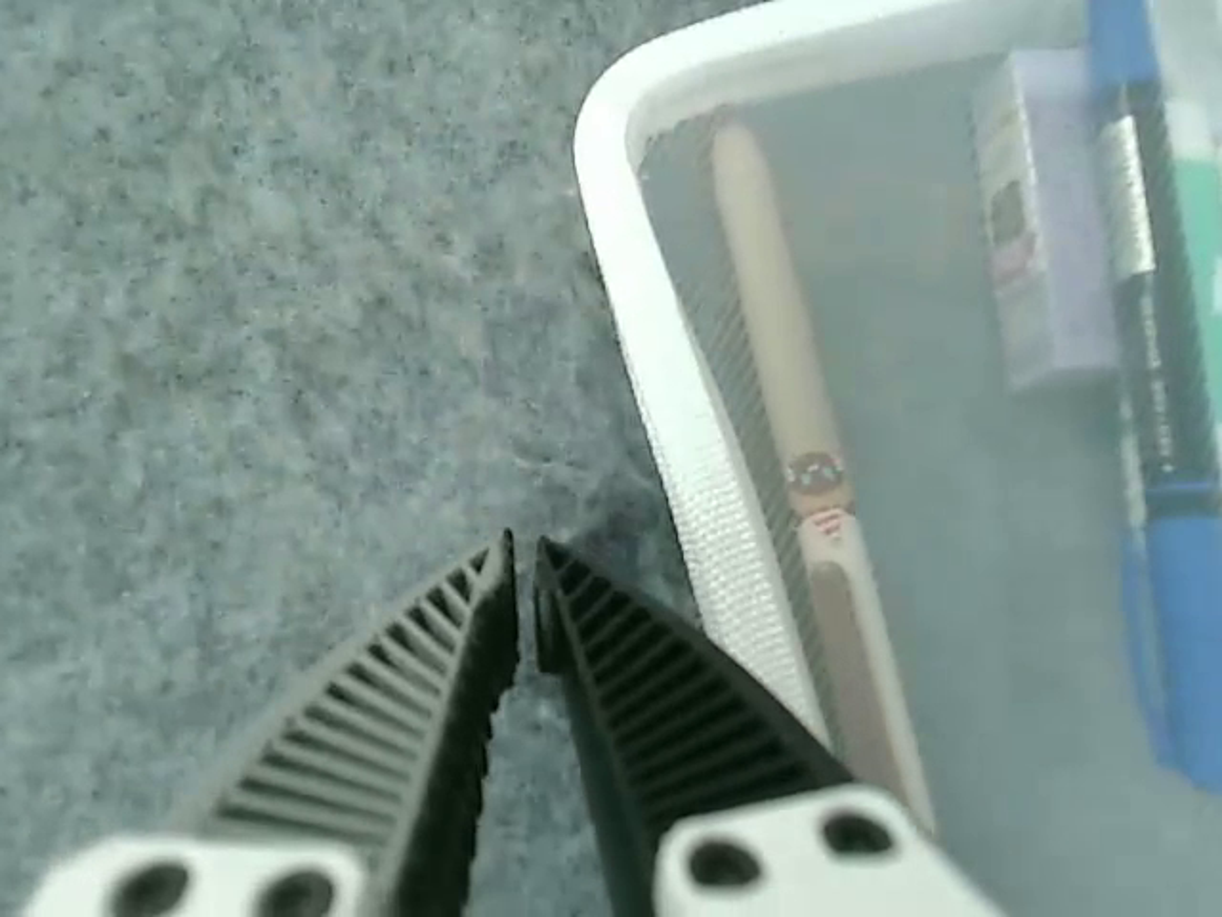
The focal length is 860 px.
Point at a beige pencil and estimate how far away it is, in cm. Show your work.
Position in the image: (871, 711)
Opposite edges: (787, 486), (847, 472)
Apparent size = √((847 - 787)² + (486 - 472)²) = 62 px
True size ≈ 1.1 cm
Depth = focal length × true size / apparent size = 860 × 1.1 / 62 = 15.3 cm
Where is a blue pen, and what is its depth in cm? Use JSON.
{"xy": [1173, 554], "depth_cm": 14.5}
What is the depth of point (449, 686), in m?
0.102
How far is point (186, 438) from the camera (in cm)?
15.3
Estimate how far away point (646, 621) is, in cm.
11.6
